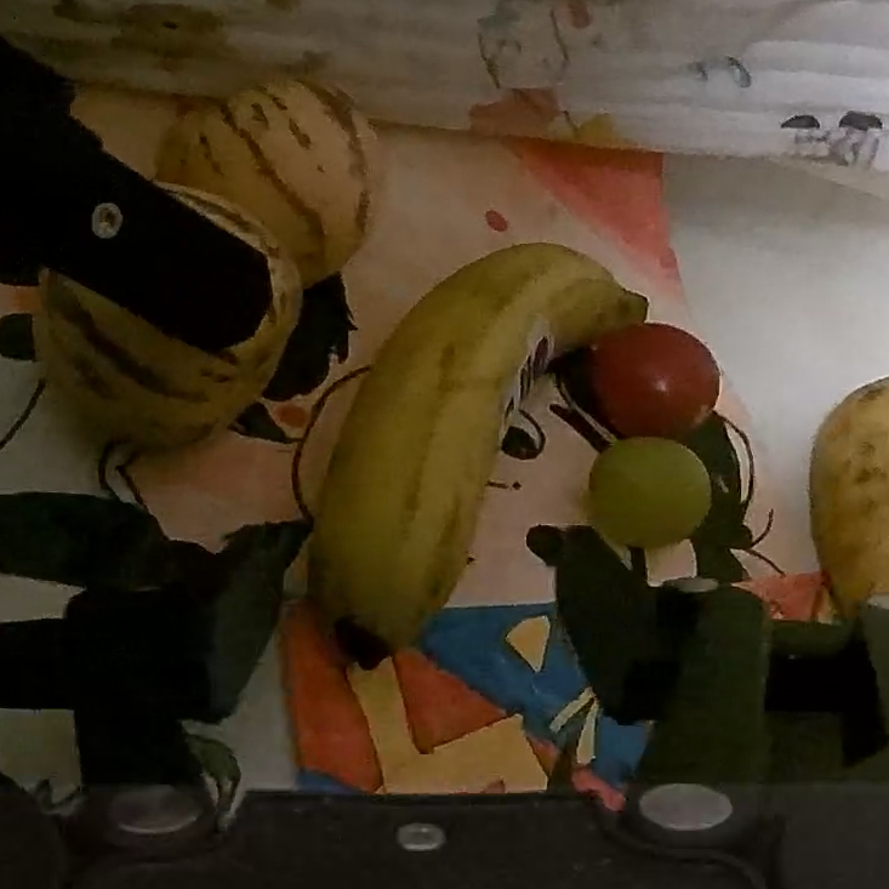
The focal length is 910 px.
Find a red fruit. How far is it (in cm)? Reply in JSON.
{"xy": [654, 377], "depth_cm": 21.1}
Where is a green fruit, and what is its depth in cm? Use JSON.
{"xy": [647, 489], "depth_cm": 19.4}
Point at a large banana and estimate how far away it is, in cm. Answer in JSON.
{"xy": [448, 428], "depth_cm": 17.0}
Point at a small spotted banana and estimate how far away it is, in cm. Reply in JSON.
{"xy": [877, 489], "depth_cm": 20.6}
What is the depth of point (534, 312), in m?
0.200
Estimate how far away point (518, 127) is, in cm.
25.3
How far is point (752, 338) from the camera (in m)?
0.270
